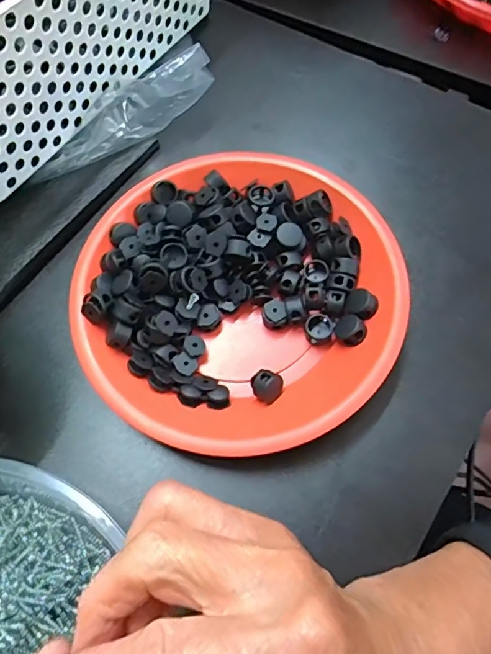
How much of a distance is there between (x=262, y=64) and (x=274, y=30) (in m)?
0.037

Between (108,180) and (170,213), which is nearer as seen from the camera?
(170,213)

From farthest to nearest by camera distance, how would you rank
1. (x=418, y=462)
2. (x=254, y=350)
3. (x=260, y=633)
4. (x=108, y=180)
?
(x=108, y=180) > (x=254, y=350) > (x=418, y=462) > (x=260, y=633)

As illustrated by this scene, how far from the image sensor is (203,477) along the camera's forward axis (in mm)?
280

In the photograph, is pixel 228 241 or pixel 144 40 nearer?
pixel 228 241

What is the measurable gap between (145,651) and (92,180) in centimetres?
29.6

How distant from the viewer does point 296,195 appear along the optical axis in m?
0.329

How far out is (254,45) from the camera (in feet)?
1.321

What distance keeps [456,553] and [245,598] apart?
12.8 cm

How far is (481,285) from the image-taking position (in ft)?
1.030

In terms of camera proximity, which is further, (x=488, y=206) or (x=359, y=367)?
(x=488, y=206)

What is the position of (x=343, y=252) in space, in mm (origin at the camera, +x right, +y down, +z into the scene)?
(60, -46, 301)

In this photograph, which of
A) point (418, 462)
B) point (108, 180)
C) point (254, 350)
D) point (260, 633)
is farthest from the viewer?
point (108, 180)

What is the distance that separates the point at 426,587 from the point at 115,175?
0.310m

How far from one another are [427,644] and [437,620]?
0.011 m

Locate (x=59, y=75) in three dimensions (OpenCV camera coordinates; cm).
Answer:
(-12.1, -16.4, 31.2)

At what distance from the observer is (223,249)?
29.7 centimetres

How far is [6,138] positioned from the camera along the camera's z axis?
0.301 meters

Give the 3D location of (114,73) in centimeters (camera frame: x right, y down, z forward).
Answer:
(-9.8, -18.9, 35.6)

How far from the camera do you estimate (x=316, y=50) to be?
39.7 centimetres

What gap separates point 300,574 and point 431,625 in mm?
75

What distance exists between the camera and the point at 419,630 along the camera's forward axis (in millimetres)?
198

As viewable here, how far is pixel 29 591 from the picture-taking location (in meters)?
0.245
